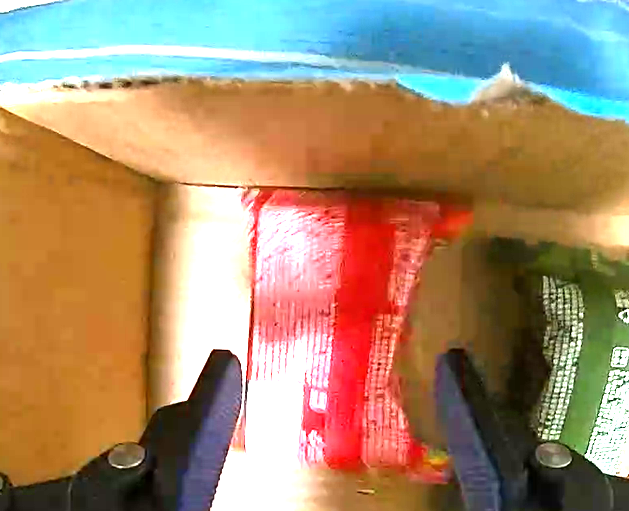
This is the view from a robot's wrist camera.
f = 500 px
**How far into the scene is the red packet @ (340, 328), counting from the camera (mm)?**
roughly 152 mm

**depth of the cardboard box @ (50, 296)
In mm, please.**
roughly 118 mm

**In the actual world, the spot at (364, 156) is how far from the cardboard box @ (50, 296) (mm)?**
roughly 90 mm

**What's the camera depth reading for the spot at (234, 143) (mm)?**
roughly 119 mm

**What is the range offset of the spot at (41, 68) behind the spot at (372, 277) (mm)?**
roughly 45 mm

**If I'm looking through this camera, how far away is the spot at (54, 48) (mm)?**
roughly 196 mm

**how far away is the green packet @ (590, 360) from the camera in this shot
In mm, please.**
roughly 139 mm

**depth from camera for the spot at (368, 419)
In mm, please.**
roughly 152 mm

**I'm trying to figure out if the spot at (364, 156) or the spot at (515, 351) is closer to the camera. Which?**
the spot at (364, 156)

